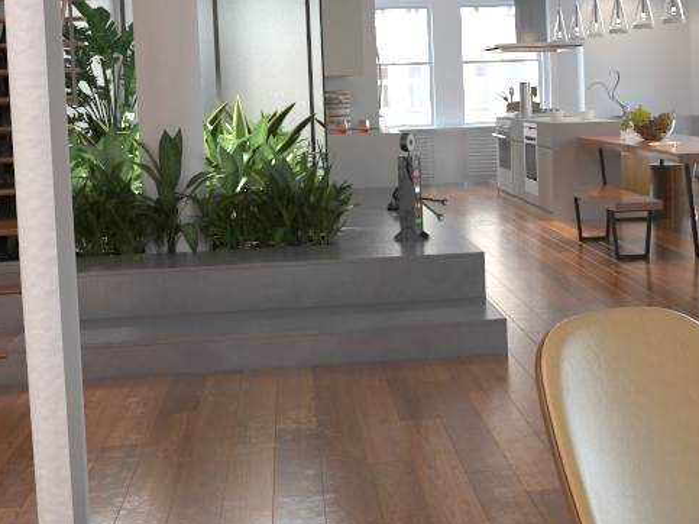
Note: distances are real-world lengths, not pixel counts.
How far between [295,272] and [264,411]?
4.55ft

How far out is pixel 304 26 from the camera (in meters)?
10.9

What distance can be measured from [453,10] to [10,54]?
13.1m

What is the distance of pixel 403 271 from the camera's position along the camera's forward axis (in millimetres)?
6123

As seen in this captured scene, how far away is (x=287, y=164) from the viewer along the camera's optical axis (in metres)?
6.77

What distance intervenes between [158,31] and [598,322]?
15.1ft

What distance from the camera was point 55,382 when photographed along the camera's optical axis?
8.78ft

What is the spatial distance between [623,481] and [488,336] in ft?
11.1

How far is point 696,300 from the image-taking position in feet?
21.8

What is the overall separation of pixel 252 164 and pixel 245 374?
8.24 ft

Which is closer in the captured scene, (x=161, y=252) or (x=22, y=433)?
(x=22, y=433)

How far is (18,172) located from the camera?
2.63m

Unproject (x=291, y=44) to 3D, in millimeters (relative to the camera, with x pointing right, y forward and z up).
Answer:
(-488, 10881, 1845)

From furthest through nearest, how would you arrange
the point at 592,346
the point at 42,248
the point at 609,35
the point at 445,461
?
1. the point at 609,35
2. the point at 445,461
3. the point at 42,248
4. the point at 592,346

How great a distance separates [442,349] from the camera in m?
5.57

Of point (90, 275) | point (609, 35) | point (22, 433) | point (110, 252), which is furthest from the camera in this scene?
point (609, 35)

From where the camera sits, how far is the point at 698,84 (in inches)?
579

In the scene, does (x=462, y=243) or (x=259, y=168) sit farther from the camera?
(x=259, y=168)

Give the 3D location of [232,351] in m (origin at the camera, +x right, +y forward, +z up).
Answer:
(-0.49, 5.53, -0.37)

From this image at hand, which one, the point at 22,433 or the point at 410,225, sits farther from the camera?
the point at 410,225

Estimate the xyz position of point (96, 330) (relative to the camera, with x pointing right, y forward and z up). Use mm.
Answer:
(-1099, 5787, -295)

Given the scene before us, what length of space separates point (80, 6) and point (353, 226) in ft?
10.7

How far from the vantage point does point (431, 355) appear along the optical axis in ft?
18.3
